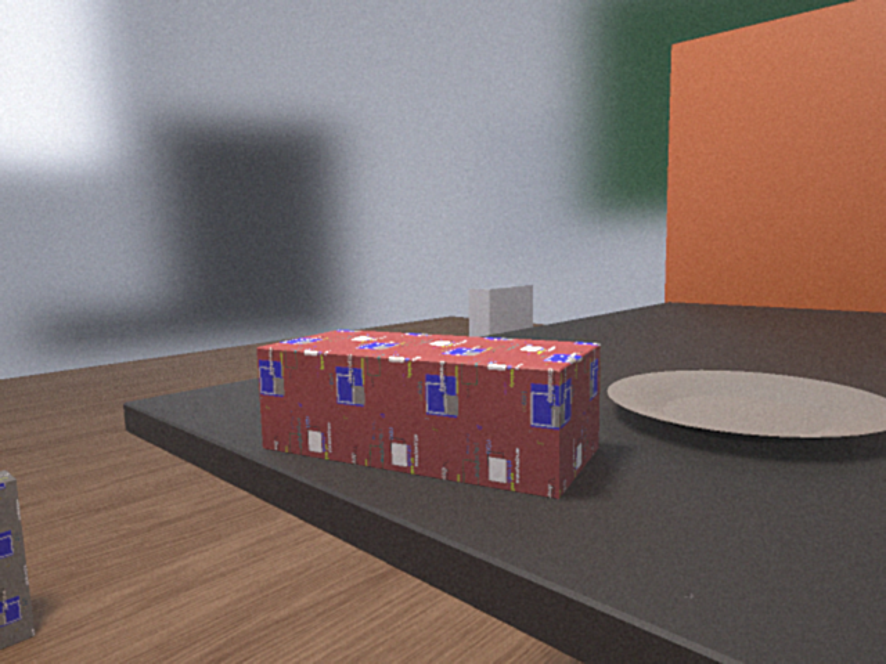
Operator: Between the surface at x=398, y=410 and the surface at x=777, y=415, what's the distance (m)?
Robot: 0.31m
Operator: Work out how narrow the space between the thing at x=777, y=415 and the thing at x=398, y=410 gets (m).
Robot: 0.04m
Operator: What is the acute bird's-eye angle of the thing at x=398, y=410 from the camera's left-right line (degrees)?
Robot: 27 deg
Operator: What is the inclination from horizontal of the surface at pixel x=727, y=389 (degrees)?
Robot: 17 deg
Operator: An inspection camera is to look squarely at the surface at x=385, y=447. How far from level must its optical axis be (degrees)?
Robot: 0 deg
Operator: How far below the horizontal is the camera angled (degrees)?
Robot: 8 deg
